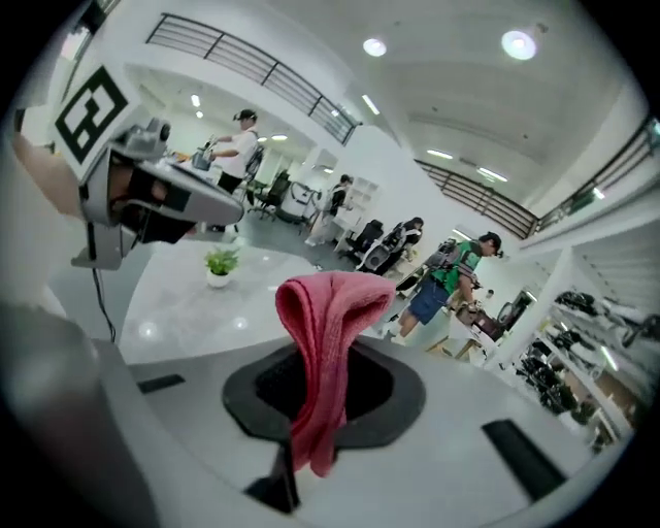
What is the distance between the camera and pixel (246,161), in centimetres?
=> 165.2
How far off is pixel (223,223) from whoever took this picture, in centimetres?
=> 13.3
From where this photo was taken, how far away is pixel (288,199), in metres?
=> 3.623
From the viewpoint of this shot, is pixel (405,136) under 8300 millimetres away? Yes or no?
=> yes
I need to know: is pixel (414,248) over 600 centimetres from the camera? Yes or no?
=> no
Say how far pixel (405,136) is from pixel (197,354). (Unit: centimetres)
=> 819.5
